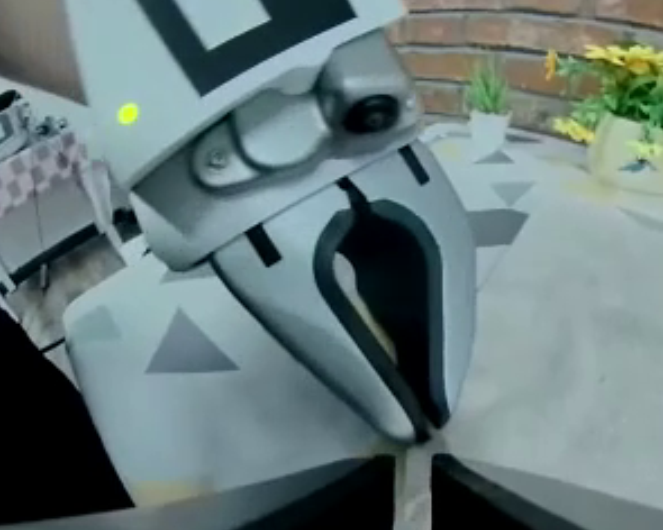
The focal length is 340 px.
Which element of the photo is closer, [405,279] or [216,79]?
[216,79]

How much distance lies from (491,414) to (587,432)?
0.152 ft

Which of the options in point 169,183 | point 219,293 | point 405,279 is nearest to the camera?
point 169,183

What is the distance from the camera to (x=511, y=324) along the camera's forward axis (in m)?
0.173

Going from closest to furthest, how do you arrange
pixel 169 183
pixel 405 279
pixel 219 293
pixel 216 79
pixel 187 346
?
pixel 216 79 → pixel 169 183 → pixel 405 279 → pixel 187 346 → pixel 219 293

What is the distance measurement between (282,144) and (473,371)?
0.133 meters

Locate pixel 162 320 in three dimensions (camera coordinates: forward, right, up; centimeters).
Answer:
(22.6, -11.4, -3.5)

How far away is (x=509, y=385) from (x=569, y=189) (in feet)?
0.911

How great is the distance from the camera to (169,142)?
0.325 ft

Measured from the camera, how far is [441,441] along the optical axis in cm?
12.7

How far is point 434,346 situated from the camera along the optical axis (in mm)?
130

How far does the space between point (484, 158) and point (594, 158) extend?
13.8 cm

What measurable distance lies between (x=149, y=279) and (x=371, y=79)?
23.9 centimetres

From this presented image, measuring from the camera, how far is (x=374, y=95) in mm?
108

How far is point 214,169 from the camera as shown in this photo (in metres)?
0.117

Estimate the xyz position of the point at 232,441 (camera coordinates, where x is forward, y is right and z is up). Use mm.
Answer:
(147, -48, -79)

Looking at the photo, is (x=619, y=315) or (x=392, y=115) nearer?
(x=392, y=115)

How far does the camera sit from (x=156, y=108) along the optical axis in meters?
0.097

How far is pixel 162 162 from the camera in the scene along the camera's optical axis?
12.0cm

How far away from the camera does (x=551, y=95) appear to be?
0.412 metres

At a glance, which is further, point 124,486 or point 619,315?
point 619,315

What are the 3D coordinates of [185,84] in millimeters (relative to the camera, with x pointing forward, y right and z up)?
(97, -45, 53)

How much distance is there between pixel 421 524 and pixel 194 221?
13.7cm
